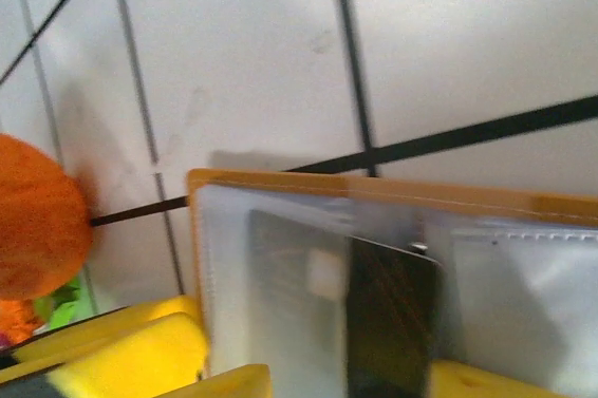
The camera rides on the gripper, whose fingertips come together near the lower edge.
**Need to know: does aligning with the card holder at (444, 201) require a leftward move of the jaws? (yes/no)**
no

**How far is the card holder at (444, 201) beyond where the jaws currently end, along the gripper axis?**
About 1.0 centimeters, forward only.

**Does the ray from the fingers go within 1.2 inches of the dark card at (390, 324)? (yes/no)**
yes

